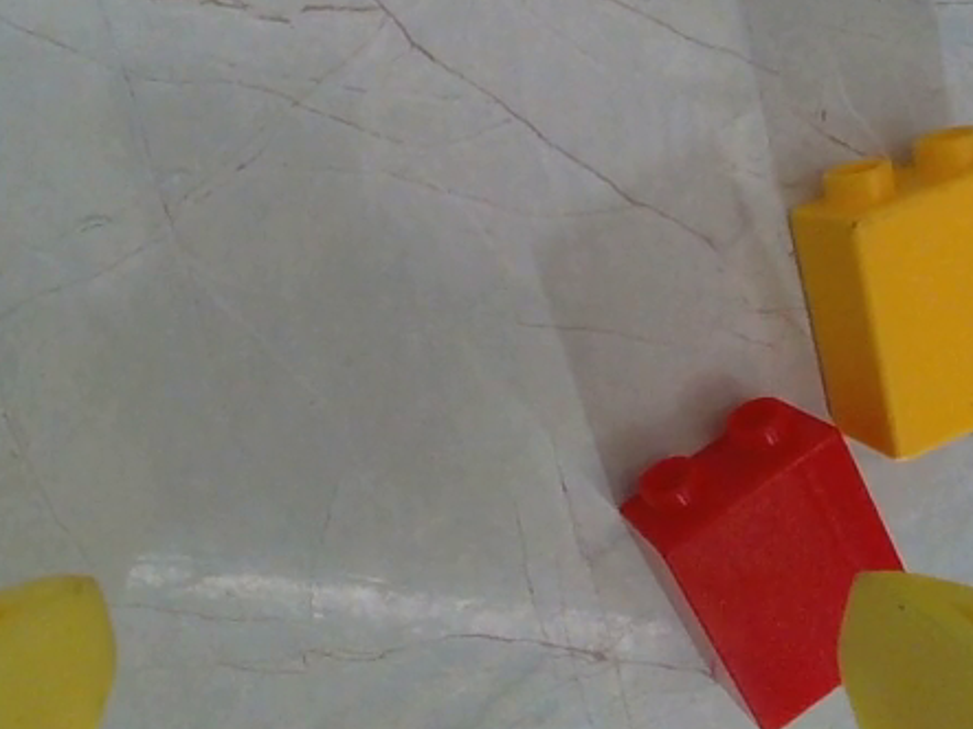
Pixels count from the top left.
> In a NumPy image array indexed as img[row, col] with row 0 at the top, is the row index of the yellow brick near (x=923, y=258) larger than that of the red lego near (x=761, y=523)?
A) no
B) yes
A
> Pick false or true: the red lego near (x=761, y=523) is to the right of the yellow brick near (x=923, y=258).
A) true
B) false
B
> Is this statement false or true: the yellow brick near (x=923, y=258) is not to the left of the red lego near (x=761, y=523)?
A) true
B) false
A
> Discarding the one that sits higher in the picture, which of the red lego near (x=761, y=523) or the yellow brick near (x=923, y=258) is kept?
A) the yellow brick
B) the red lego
B
